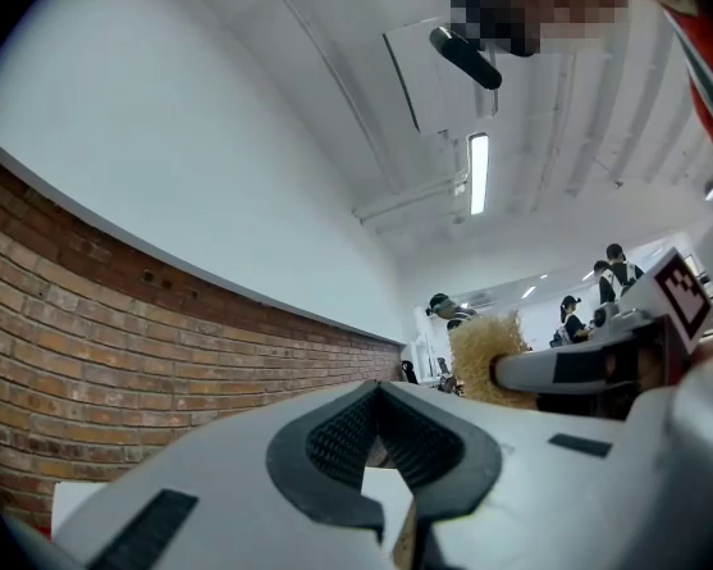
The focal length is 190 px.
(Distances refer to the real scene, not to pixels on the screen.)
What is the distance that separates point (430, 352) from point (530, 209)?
386.8 centimetres

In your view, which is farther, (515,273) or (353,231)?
(515,273)

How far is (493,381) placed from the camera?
103 millimetres

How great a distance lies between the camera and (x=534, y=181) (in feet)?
7.410

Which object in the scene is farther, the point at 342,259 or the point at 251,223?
the point at 342,259

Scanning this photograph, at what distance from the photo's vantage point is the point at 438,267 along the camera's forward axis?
3.568m

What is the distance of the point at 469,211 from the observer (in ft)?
8.118

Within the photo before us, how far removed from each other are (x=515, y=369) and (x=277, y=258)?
41.19 inches

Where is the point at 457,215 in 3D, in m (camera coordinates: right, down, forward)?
(1.528, -1.071, 2.627)

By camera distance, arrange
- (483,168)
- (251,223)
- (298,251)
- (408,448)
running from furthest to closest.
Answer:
1. (483,168)
2. (298,251)
3. (251,223)
4. (408,448)

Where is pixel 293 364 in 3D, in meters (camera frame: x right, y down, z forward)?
(-0.374, 0.465, 1.077)

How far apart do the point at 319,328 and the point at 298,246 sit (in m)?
0.601

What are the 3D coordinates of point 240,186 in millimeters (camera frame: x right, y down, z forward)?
(-573, -476, 821)

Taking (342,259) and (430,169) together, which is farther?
(430,169)

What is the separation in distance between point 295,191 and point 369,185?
1394 mm

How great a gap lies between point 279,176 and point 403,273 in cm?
311.7

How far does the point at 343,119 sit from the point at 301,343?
2.006m

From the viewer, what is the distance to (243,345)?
82.5 cm

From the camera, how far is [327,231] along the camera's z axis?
1561mm

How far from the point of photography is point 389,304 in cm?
280.1

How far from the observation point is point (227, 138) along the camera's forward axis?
0.751 m

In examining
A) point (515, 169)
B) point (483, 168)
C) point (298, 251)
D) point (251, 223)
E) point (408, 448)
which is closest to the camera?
point (408, 448)

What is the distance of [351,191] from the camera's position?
2365 millimetres
